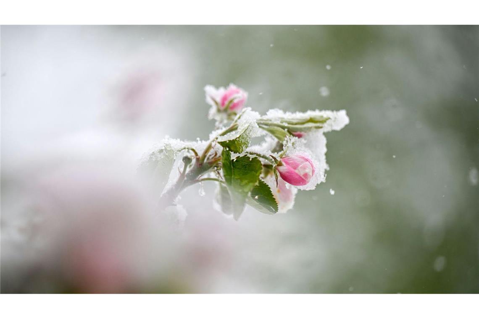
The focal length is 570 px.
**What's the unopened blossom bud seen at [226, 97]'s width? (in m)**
0.012 meters.

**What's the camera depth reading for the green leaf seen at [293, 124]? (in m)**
0.231 meters.

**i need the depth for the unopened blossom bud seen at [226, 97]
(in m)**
0.267 meters.

